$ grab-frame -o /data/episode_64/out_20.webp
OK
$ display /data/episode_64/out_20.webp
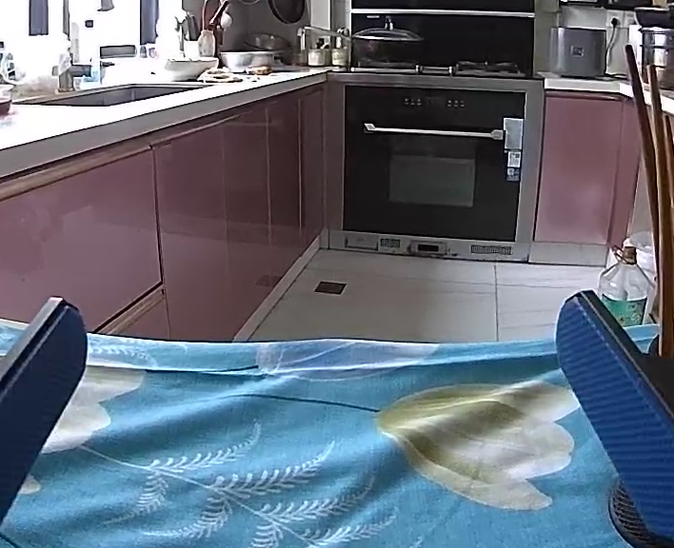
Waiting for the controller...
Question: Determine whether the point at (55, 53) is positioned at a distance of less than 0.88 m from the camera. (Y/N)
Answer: N

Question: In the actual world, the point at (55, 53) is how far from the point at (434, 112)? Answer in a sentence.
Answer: The point at (55, 53) and the point at (434, 112) are 1.50 m apart.

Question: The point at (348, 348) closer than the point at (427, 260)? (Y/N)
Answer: Y

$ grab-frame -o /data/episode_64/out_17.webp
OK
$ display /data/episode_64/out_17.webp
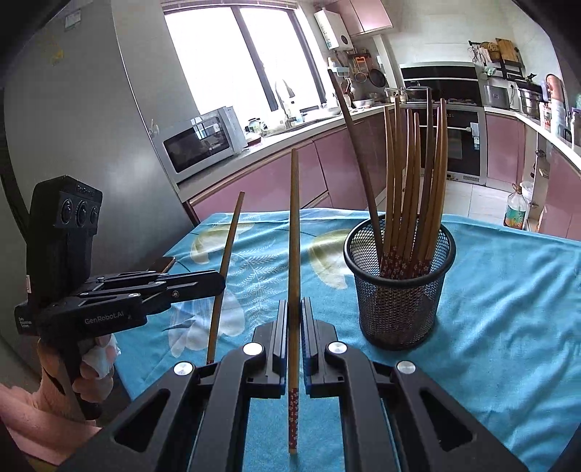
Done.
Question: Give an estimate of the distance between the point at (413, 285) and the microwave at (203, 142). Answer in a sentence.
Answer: As the crow flies, the point at (413, 285) to the microwave at (203, 142) is 1.02 m.

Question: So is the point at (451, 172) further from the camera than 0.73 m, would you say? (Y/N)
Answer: Y

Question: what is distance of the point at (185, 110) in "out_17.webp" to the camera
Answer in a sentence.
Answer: Along the camera's viewing axis, the point at (185, 110) in "out_17.webp" is 1.06 m out.

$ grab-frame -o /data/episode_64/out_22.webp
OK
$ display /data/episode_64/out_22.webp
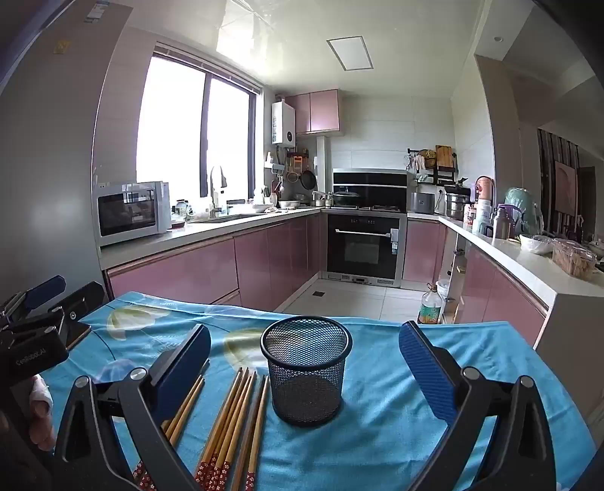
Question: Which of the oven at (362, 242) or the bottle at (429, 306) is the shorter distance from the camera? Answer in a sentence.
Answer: Checking the oven at (362, 242) against the bottle at (429, 306), the one with less depth is the bottle.

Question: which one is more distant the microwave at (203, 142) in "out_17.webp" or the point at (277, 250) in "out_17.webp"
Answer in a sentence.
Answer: In terms of distance to the camera, between the microwave at (203, 142) in "out_17.webp" and the point at (277, 250) in "out_17.webp" the larger belongs to the microwave at (203, 142) in "out_17.webp".

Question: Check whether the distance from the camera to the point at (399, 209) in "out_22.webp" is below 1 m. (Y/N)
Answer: N

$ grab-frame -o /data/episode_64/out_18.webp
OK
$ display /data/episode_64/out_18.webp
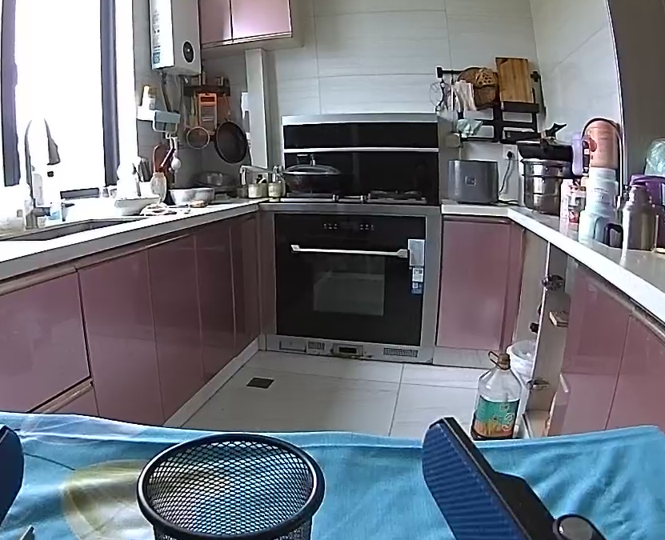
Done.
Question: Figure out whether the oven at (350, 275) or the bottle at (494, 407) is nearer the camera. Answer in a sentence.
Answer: The bottle at (494, 407) and the oven at (350, 275) differ in depth, and the closer of them is the bottle.

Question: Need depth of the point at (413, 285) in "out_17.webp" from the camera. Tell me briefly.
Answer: The depth of the point at (413, 285) in "out_17.webp" is 0.12 m.

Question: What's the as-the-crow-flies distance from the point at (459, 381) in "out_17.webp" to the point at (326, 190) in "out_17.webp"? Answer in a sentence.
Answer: The straight-line distance between the point at (459, 381) in "out_17.webp" and the point at (326, 190) in "out_17.webp" is 1.22 m.

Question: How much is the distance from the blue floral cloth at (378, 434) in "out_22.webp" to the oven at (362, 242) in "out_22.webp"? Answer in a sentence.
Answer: The blue floral cloth at (378, 434) in "out_22.webp" and the oven at (362, 242) in "out_22.webp" sit about 2.27 m from each other.

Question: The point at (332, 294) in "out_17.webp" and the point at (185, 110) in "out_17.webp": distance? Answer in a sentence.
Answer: The distance of the point at (332, 294) in "out_17.webp" from the point at (185, 110) in "out_17.webp" is about 1.41 m.

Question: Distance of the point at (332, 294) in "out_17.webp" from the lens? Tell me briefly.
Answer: The depth of the point at (332, 294) in "out_17.webp" is 0.26 m.

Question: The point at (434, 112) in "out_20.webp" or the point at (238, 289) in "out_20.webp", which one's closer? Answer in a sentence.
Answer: Between the point at (434, 112) in "out_20.webp" and the point at (238, 289) in "out_20.webp", the nearer to the camera turns out to be the point at (238, 289) in "out_20.webp".

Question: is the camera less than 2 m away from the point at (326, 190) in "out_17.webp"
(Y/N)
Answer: Y

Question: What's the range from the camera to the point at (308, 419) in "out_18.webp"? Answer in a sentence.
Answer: Along the camera's viewing axis, the point at (308, 419) in "out_18.webp" is 1.91 m out.

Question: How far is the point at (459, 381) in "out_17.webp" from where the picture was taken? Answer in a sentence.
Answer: The distance from the camera to the point at (459, 381) in "out_17.webp" is 0.13 m.

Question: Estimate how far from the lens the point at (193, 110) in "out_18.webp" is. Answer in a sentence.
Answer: Along the camera's viewing axis, the point at (193, 110) in "out_18.webp" is 2.73 m out.

